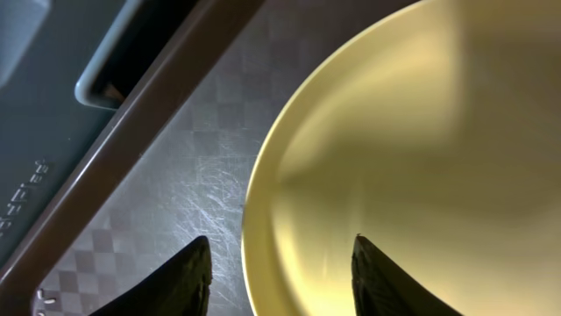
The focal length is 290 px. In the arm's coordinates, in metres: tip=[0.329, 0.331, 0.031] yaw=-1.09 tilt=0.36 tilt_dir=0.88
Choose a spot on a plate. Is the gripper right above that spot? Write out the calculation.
Plate: at (409, 157)
Where the gripper would land: (286, 232)
Error right in the picture ≈ 0.049 m
Error up in the picture ≈ 0.032 m
Picture right, in the arm's axes = (cos(yaw), sin(yaw)) = (cos(-1.09), sin(-1.09)) = (0.462, -0.887)
Picture up, in the arm's axes = (-sin(yaw), cos(yaw)) = (0.887, 0.462)
Move = error right × picture right + error up × picture up = 0.049 × (0.462, -0.887) + 0.032 × (0.887, 0.462) = (0.051, -0.029) m
Goal = tip + move = (0.329, 0.331) + (0.051, -0.029) = (0.380, 0.302) m
Distance to move = √(0.051² + (-0.029)²) = 0.059 m
Lined up (within 0.02 m)? 0.059 ≥ 0.02, so no
